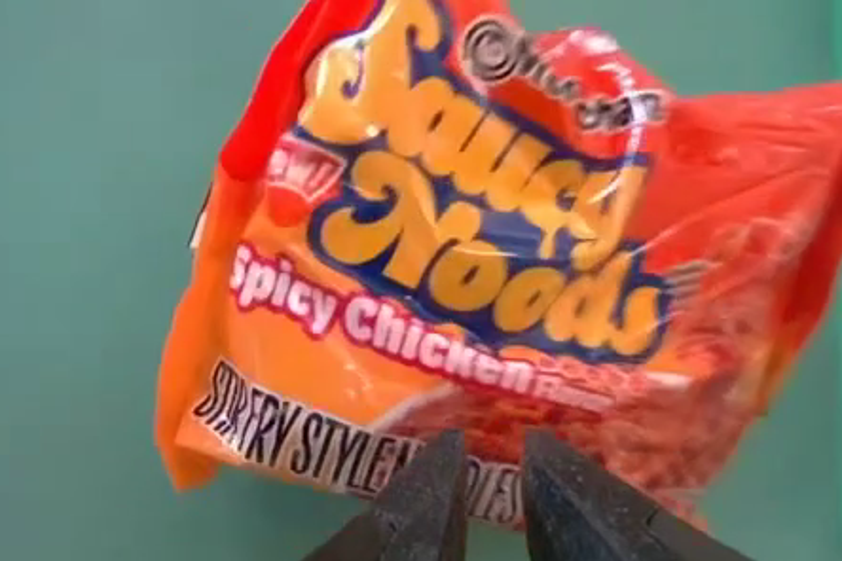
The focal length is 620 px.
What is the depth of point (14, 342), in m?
0.141
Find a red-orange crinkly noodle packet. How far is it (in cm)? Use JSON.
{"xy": [520, 243], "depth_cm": 10.8}
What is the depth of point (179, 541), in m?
0.147
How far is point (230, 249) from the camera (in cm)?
10.7
